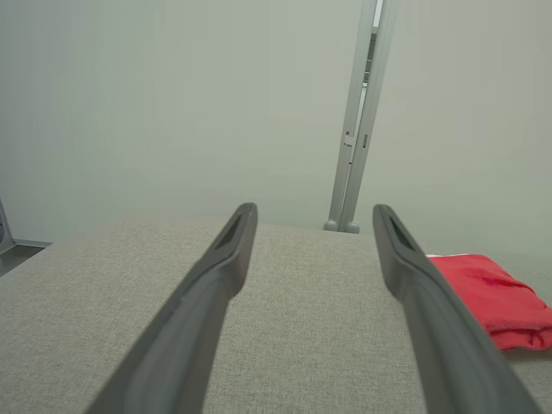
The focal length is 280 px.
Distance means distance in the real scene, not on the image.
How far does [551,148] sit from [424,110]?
38.4 centimetres

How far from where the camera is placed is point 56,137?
2.654 feet

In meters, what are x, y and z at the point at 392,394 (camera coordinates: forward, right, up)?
(0.235, 0.100, -0.163)

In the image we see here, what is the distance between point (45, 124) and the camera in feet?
2.609

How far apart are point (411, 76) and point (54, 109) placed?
36.68 inches

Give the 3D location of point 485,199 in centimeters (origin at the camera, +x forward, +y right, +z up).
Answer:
(75.3, 61.0, 2.2)

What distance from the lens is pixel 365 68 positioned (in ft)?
2.171

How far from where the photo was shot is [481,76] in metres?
0.627

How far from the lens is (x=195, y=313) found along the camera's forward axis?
6.7 centimetres

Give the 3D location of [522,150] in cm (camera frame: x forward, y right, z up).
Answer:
(68.5, 67.3, 15.5)

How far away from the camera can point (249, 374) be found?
0.252 meters

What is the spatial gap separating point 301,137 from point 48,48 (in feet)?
2.181

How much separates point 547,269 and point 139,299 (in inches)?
24.63

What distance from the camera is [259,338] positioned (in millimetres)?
285

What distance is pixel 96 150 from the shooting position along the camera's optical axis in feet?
2.667

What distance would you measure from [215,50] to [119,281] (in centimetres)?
56.8

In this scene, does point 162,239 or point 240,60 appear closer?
point 162,239

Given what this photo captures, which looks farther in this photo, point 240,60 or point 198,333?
point 240,60

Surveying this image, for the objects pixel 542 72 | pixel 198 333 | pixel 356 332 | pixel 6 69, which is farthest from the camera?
pixel 6 69

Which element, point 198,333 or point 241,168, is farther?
point 241,168

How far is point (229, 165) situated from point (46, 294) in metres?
0.522

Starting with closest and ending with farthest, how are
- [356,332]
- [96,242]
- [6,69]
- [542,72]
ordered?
[356,332], [96,242], [542,72], [6,69]

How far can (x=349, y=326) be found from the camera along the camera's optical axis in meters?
0.298
